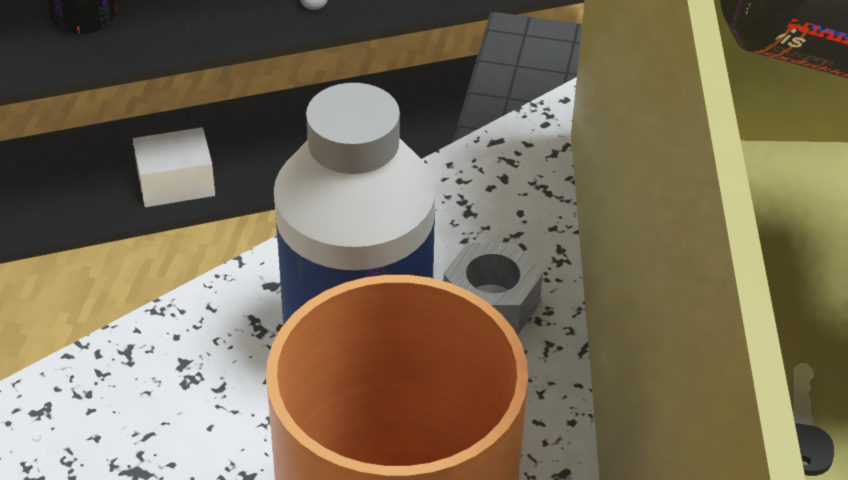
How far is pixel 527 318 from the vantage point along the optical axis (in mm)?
614

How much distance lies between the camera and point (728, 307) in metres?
0.337

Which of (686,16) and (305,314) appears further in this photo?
(305,314)

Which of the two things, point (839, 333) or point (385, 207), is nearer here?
point (385, 207)

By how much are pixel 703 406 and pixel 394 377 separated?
165 millimetres

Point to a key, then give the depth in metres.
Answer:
(808, 433), 0.573 metres

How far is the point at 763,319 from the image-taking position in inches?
12.67

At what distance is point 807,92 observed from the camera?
66.6 centimetres

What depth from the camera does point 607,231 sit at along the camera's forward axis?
553mm

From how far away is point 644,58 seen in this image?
46.8 cm

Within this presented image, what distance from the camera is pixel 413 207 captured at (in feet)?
1.775

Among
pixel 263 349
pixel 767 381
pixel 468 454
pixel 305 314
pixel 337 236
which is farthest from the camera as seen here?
pixel 263 349

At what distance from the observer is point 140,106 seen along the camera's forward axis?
1.951 m

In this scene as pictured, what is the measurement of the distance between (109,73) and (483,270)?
1.087m

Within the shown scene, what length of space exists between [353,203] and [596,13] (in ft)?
0.424

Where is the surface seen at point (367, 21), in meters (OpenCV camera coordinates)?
(-0.059, -0.227, 1.706)

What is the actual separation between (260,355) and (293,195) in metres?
0.086

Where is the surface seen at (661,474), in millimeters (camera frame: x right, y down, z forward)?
(61, 61, 424)
